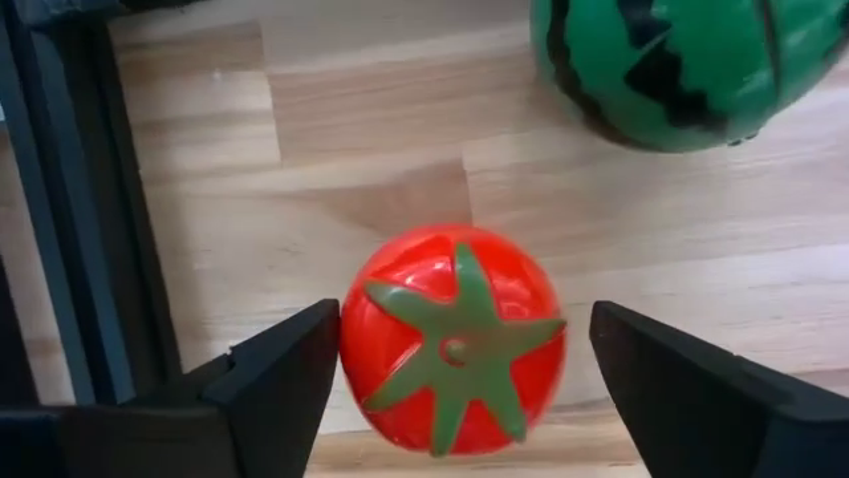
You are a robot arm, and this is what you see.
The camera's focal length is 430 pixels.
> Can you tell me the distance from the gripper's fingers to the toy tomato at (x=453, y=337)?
1.5 centimetres
